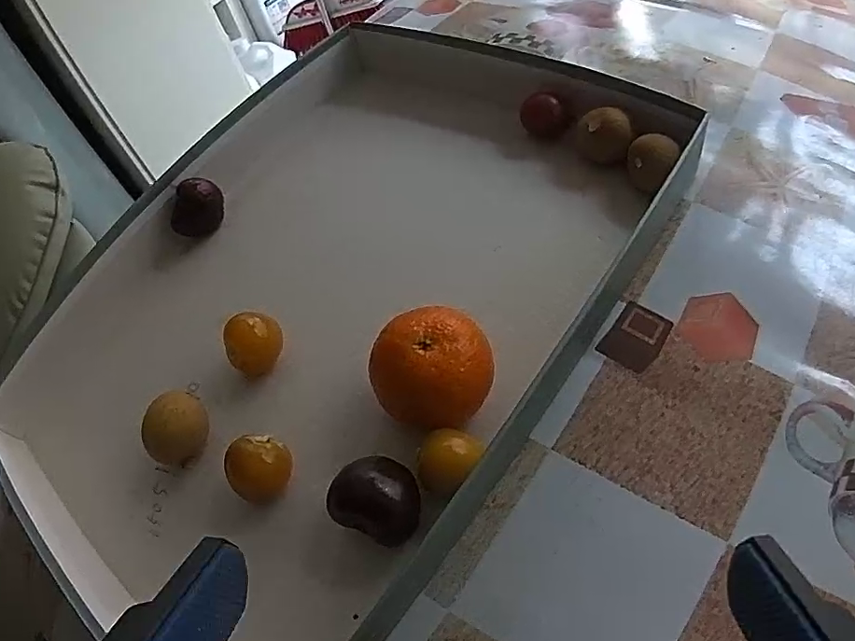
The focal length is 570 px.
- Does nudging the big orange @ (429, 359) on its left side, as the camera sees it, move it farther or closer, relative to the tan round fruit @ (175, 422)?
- farther
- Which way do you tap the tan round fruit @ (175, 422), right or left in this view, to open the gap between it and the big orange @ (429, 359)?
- left
